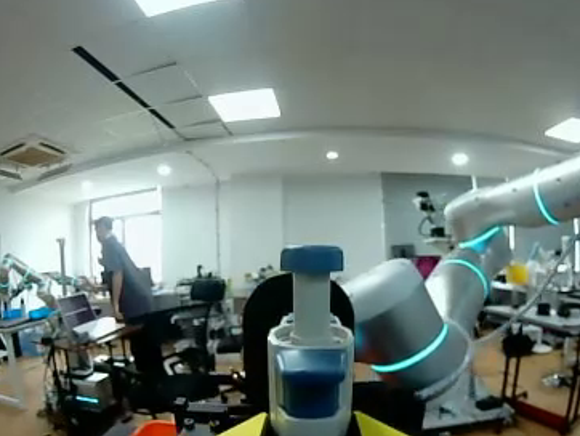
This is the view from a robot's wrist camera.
Euclidean the pipette at pixel <310, 419>–point <284, 69> = 2.82 m
Euclidean point <497, 88>–point <483, 391> = 2.63 m
Euclidean point <342, 196>–point <364, 233> = 0.68 m
Euclidean point <31, 202>–point <463, 113> = 6.14 m
the pipette at pixel <310, 419> camera depth = 0.10 m
